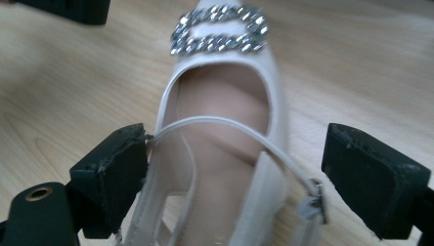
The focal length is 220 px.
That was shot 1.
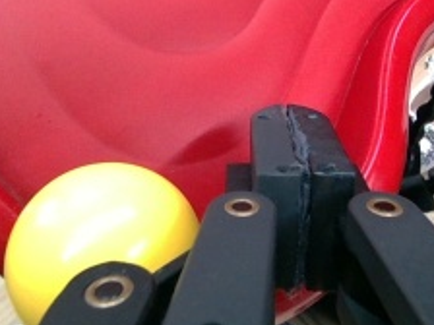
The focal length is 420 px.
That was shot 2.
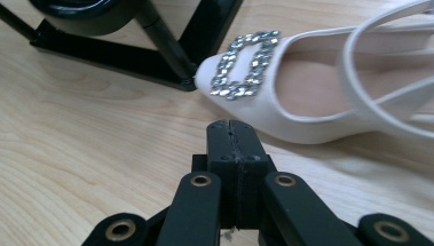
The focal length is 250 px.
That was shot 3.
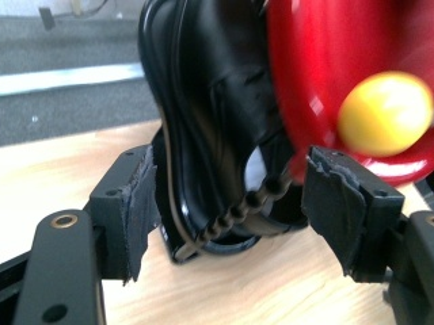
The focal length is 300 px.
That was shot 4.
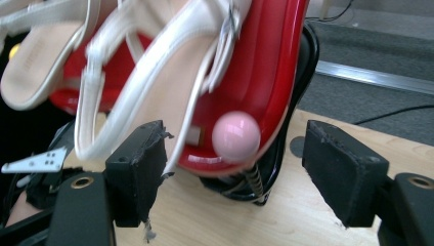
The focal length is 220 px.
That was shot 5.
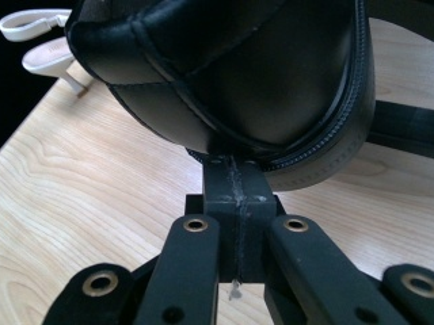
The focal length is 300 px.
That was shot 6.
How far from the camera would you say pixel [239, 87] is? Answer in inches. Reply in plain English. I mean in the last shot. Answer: Close to 3.0 inches.
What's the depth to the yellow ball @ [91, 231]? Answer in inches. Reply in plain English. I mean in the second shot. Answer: Depth: 2.7 inches.
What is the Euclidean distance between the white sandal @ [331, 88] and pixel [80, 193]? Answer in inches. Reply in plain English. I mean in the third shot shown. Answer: About 9.0 inches.
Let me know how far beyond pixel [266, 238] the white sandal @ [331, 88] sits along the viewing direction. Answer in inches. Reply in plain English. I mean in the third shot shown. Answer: That's about 4.4 inches.
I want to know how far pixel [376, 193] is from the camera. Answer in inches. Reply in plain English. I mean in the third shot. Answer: About 6.1 inches from the camera.
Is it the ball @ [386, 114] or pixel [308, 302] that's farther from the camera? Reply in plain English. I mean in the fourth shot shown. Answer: The more distant is pixel [308, 302].
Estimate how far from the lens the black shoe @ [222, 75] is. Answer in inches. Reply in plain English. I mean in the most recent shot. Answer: Close to 2.9 inches.
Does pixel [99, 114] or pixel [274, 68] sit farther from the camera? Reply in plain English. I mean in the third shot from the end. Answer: The more distant is pixel [99, 114].
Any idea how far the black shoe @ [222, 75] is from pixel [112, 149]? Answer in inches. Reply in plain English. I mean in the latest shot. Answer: Estimated: 10.1 inches.
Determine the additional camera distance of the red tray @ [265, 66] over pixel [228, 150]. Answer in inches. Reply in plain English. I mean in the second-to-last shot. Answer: 1.0 inches farther.
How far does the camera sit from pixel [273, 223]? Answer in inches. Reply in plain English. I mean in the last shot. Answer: Looks like 2.9 inches.
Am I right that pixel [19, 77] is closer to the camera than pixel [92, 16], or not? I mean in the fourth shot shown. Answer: yep
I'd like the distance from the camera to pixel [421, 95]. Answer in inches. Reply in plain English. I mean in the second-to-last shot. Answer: Estimated at 42.1 inches.
